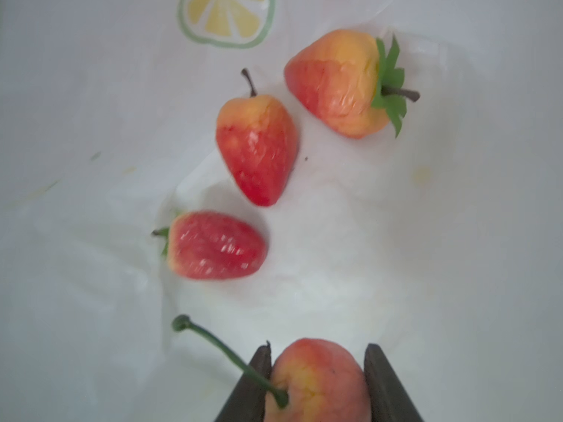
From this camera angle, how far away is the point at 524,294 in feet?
0.414

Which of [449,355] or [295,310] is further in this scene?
[295,310]

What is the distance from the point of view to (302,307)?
18.0cm

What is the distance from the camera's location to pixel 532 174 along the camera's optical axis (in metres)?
0.128

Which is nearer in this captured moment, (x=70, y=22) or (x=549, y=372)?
(x=549, y=372)

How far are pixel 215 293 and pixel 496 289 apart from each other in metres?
0.195

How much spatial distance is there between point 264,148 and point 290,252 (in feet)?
0.245

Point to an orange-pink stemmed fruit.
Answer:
(316, 387)

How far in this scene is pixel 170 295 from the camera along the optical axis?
0.231m

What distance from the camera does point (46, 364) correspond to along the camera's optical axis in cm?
31.6

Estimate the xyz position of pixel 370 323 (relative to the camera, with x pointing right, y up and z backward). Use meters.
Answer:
(0.059, -0.069, -0.159)

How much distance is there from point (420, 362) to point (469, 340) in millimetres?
31

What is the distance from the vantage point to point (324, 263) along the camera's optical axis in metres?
0.176

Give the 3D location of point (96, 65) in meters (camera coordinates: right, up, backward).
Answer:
(-0.210, 0.155, -0.302)

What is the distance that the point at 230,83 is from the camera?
221 mm

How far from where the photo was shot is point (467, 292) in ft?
0.451

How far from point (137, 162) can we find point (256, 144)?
6.80 inches
